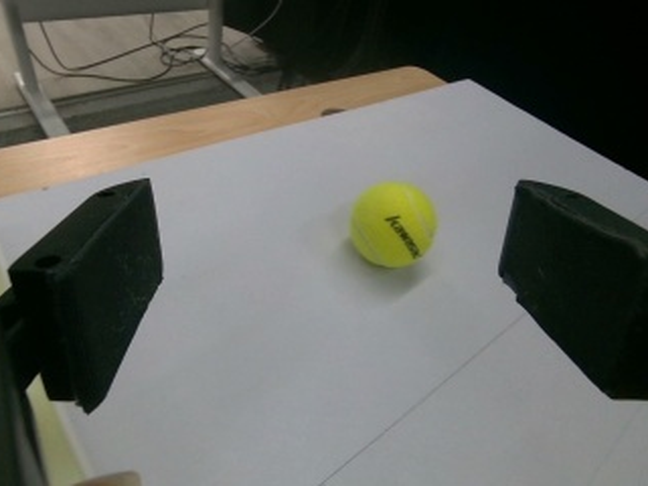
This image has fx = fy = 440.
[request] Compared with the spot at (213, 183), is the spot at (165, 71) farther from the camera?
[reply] Yes.
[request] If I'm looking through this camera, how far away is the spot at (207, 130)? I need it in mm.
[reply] About 490 mm.
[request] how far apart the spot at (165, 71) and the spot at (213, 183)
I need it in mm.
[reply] About 1869 mm.
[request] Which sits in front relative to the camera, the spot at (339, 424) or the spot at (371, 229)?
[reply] The spot at (339, 424).
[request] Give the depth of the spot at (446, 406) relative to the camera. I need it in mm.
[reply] About 279 mm.
